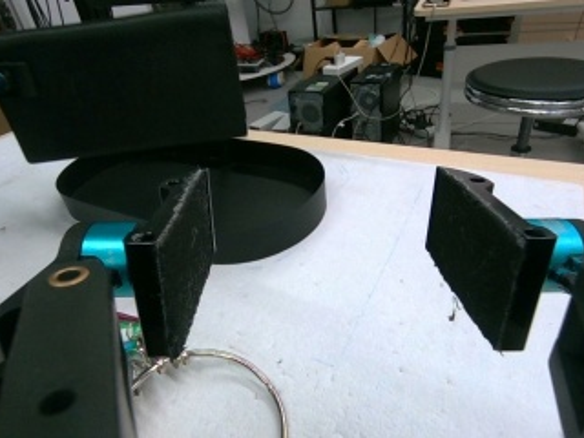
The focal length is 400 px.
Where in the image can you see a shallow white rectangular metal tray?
can't see any shallow white rectangular metal tray
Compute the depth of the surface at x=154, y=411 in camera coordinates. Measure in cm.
21.2
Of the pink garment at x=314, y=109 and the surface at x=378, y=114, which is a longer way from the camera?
not in this picture
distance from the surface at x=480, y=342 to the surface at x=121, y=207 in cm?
34.0
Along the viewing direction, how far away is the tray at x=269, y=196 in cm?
38.1
